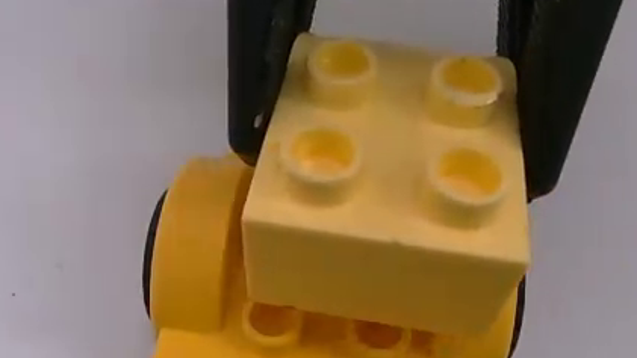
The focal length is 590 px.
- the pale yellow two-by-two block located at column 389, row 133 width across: 32 millimetres
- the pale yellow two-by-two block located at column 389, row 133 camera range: 76 millimetres
